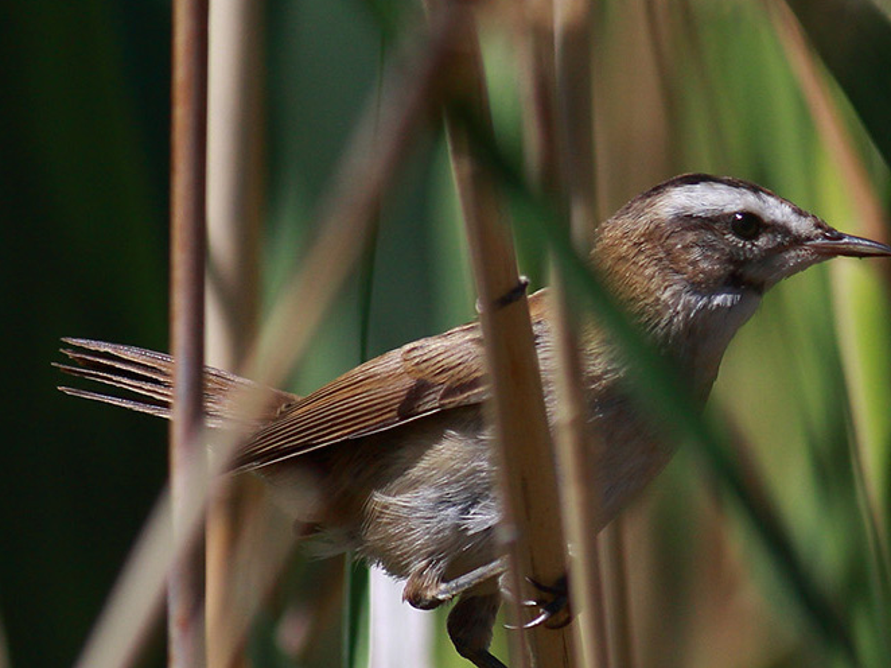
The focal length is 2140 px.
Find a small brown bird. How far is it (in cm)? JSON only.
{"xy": [438, 388], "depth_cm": 32.3}
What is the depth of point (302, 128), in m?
0.309
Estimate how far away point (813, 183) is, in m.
0.287
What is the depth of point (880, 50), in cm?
21.6
